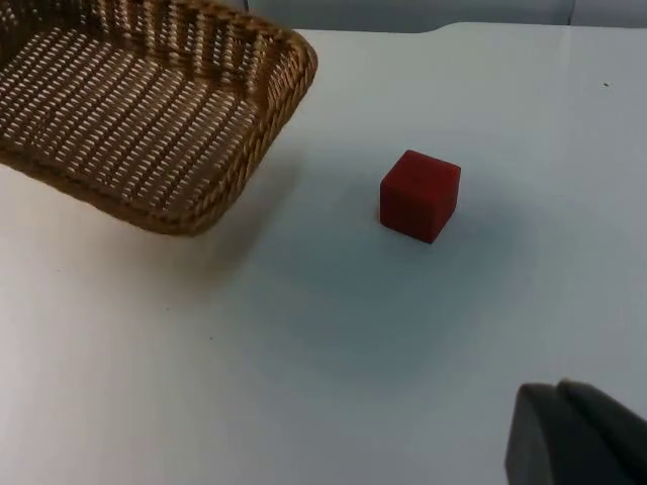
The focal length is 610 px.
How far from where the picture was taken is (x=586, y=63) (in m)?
0.671

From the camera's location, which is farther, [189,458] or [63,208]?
[63,208]

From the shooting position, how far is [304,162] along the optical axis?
0.594 m

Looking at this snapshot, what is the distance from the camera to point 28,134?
1.612 feet

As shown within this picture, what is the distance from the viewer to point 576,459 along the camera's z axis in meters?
0.090

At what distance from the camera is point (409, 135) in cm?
61.0

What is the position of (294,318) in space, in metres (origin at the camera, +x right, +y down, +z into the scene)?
(-0.021, 0.045, 0.472)

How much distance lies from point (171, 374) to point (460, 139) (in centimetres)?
35.0

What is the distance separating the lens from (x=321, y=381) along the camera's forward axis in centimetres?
43.5

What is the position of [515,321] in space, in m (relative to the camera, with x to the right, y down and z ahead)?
(0.142, 0.046, 0.457)

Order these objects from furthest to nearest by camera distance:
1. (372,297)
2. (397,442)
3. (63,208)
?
(63,208)
(372,297)
(397,442)

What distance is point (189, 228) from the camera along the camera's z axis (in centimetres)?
41.3

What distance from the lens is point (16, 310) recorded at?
1.628 ft

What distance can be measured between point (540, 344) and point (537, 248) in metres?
0.094

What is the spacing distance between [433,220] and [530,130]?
0.185 meters

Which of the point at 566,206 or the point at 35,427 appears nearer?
the point at 35,427

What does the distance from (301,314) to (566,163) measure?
0.946 ft

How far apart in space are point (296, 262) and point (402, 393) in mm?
146

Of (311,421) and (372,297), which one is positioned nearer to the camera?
(311,421)

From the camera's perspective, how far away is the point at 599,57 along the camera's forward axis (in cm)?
67.6

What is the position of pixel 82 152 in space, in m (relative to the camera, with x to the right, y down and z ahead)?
(-0.188, -0.085, 0.487)

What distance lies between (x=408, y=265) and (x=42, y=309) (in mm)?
295

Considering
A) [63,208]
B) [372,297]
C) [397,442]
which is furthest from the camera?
[63,208]
